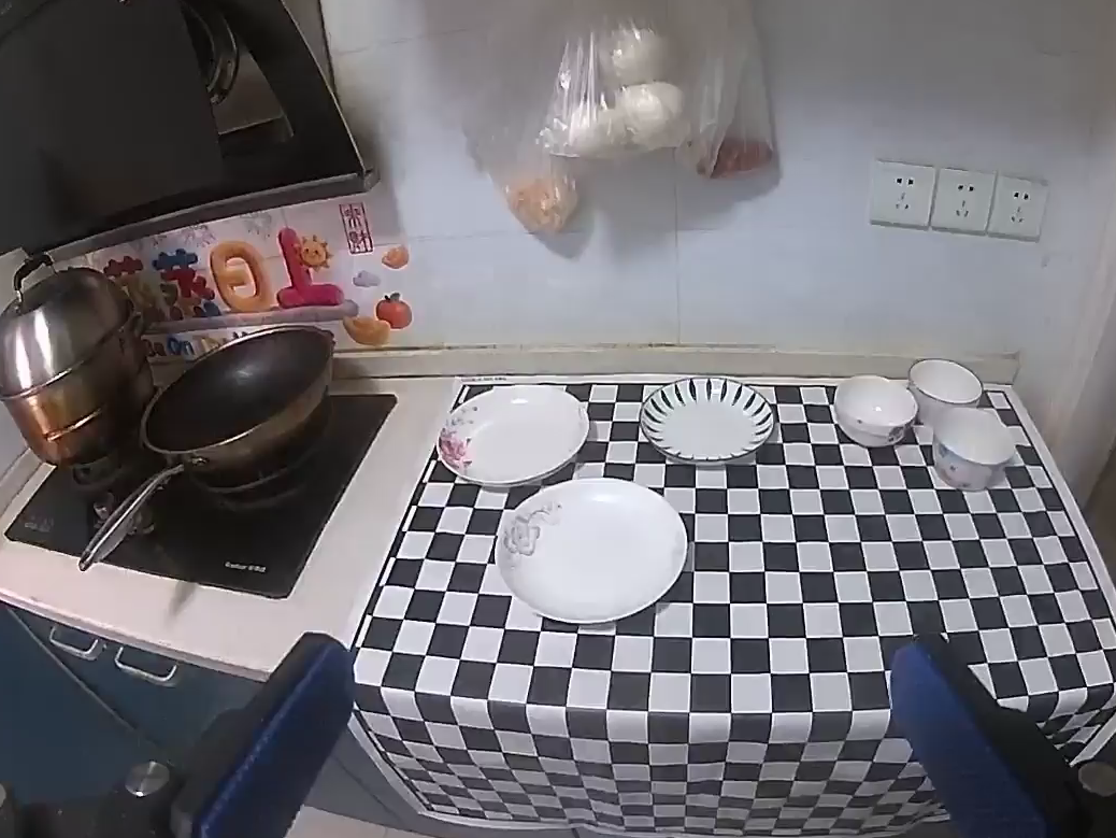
Prompt: Estimate the real-world distance between the stove at [205, 510] and the checkered cloth at [829, 607]. [cm] Answer in JSON.
Response: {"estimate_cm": 82.3}

Prompt: the striped-rim plate how wide
[cm] Answer in JSON.
Response: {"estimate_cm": 18.5}

Prompt: What is the Euclidean distance between the striped-rim plate at [706, 417] and the back bowl at [945, 387], in cm? Answer in JSON.
Response: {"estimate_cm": 34.2}

Prompt: Which of the checkered cloth and the stove is at the front, depth-wise? Answer in JSON.
Response: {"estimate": "checkered cloth"}

Prompt: Kindly provide the distance between the wok at [238, 402] and the steel pot at [67, 358]. [cm] Answer in JSON.
Response: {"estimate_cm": 29.9}

